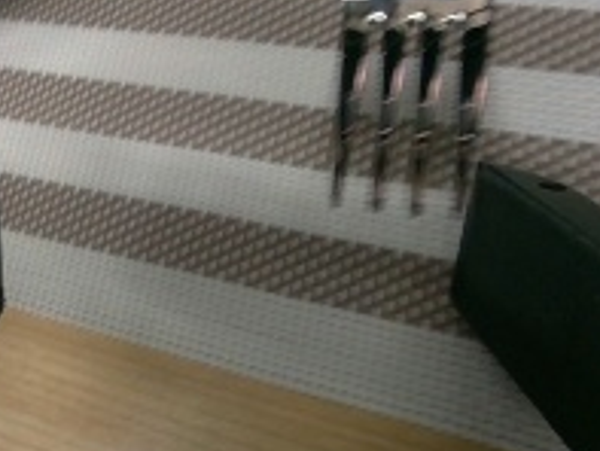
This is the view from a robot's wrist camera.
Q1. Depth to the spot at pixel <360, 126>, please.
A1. About 12.0cm.

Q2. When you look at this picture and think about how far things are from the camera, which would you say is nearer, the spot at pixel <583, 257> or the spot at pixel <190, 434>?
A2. The spot at pixel <583, 257>.

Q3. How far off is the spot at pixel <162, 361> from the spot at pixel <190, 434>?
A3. About 1.3cm.

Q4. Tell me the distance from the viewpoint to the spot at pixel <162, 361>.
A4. About 11.8cm.

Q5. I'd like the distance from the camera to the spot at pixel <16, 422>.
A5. About 12.0cm.

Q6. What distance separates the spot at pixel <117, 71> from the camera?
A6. About 12.9cm.

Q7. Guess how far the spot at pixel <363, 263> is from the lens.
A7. About 11.6cm.

